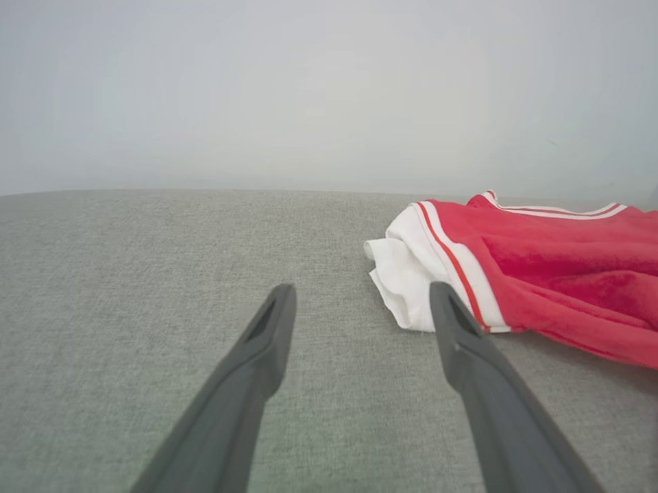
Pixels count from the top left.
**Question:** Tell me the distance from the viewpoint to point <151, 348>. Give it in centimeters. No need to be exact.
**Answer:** 19cm.

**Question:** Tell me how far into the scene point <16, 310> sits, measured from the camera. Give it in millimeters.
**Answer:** 212mm.

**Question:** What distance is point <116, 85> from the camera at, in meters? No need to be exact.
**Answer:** 0.39m.

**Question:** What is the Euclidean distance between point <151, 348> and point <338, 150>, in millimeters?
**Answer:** 340mm.

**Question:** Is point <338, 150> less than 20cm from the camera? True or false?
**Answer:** False.

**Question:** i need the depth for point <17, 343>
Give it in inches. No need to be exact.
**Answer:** 8in.

